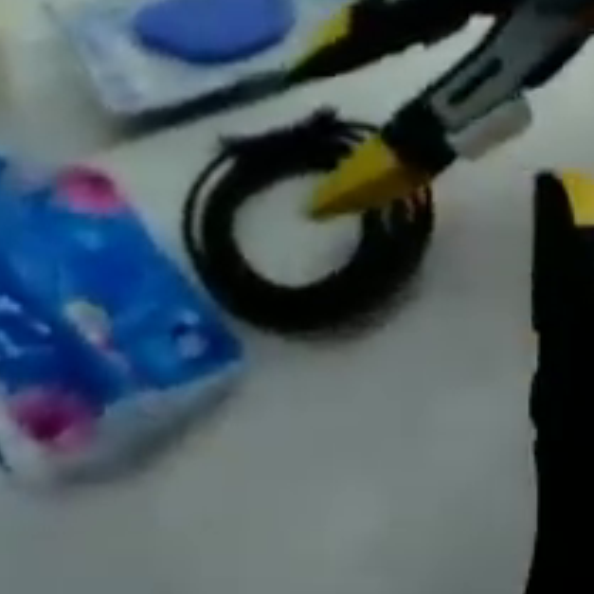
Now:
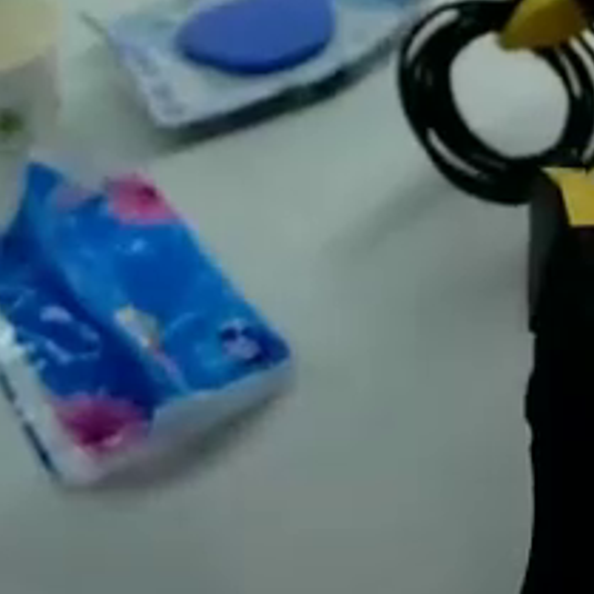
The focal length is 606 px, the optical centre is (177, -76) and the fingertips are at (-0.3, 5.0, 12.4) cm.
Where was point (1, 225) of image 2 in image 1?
out of view
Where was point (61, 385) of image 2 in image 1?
[12, 378]
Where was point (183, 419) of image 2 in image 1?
[134, 416]
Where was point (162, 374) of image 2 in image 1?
[112, 370]
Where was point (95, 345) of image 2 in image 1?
[46, 338]
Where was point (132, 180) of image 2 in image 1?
[84, 169]
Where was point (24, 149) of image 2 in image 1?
out of view
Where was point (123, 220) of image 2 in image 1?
[74, 210]
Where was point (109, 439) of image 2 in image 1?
[61, 434]
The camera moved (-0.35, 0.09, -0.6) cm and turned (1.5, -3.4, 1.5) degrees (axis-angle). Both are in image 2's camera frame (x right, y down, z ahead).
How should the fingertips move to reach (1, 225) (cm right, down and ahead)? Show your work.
Same point in image 1: out of view, so can't triangulate
Depth by eye: about 23.7 cm
Right of the camera: about -7.9 cm
Down from the camera: about 13.4 cm
From the fingertips = (right, down, depth) - fingertips = (-7.9, 13.4, 23.7) - (-0.3, 5.0, 12.4) = (-7.6, 8.4, 11.3) cm
Between the fingers? no
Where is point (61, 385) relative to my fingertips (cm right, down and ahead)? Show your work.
Same point in image 1: (12, 378)
Lens distortion: too large to triangulate
Depth by eye: about 17.4 cm
Right of the camera: about -4.4 cm
Down from the camera: about 17.2 cm
From the fingertips = (right, down, depth) - fingertips = (-4.4, 17.2, 17.4) - (-0.3, 5.0, 12.4) = (-4.1, 12.2, 5.0) cm
Between the fingers? no
